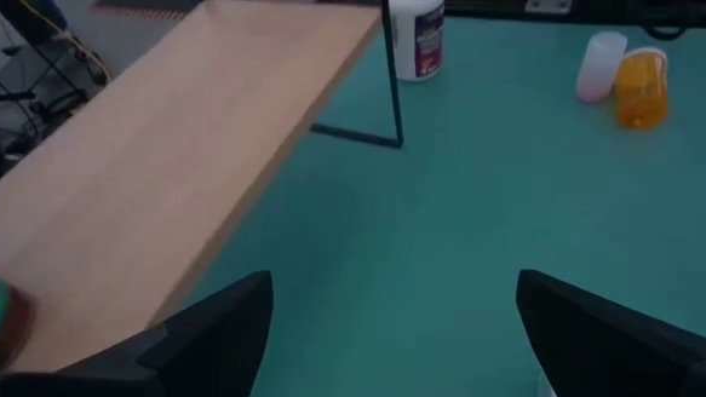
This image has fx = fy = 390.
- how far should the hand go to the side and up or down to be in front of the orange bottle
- right: 25 centimeters; up: 6 centimeters
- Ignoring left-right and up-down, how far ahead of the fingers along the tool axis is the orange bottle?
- about 29 centimeters
